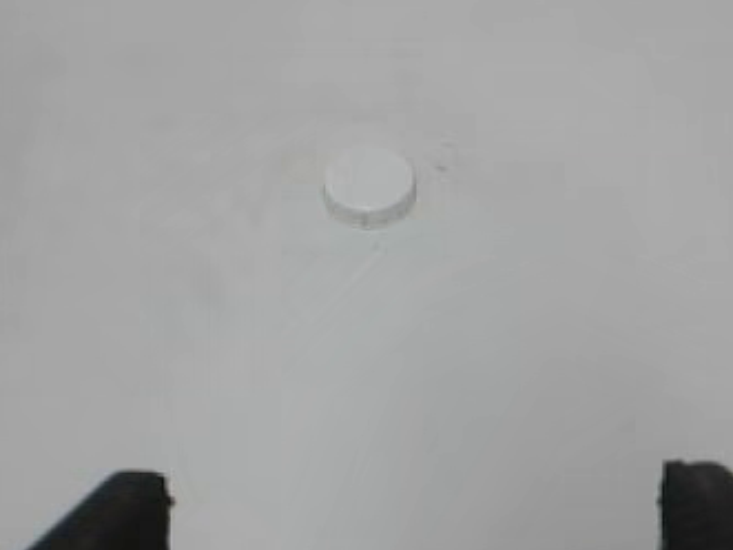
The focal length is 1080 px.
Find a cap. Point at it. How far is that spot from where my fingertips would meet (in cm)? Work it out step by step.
Where the fingertips would meet: pixel (417, 549), depth ≈ 12.1 cm
Cap: pixel (368, 187), depth ≈ 46.5 cm
Ahead = object depth - fingertip depth = 46.5 - 12.1 = 34.4 cm
Right of the fingertips ≈ -2.4 cm
Down from the fingertips ≈ -8.3 cm
Straight-line distance = √(ahead² + right² + down²) = √(34.4² + (-2.4)² + (-8.3)²) = 35.5 cm
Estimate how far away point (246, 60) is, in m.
0.520
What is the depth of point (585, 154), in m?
0.483
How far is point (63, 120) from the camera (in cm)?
49.4
